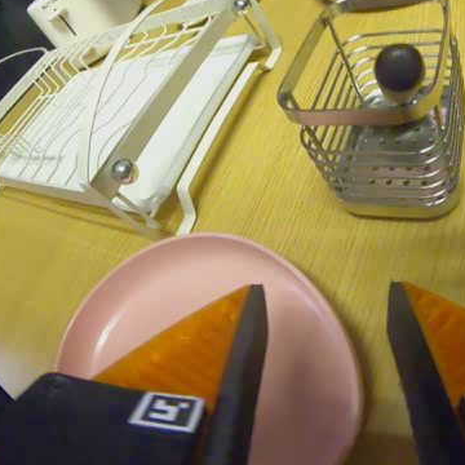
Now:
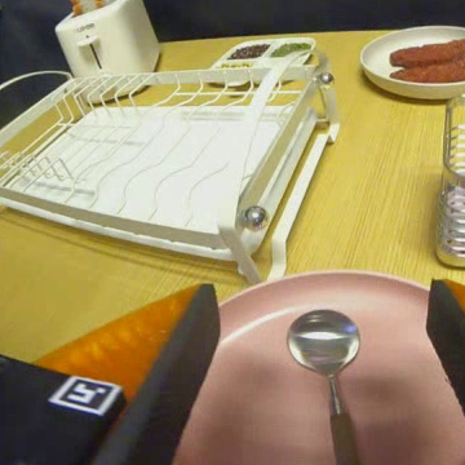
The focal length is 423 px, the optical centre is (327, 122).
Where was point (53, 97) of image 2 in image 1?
[32, 73]
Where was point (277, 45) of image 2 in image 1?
out of view
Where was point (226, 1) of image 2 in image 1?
out of view
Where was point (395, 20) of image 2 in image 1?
out of view
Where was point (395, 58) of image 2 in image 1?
out of view
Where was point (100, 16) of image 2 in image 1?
out of view
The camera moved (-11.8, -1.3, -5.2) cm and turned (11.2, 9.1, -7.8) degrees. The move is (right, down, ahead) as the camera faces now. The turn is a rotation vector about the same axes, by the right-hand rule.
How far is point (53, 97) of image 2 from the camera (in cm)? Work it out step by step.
Match in image 1: (32, 73)
Lens distortion: too large to triangulate
Estimated depth ~ 49.8 cm
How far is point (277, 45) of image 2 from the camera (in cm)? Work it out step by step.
Match in image 1: out of view, so can't triangulate
Estimated depth ~ 66.0 cm
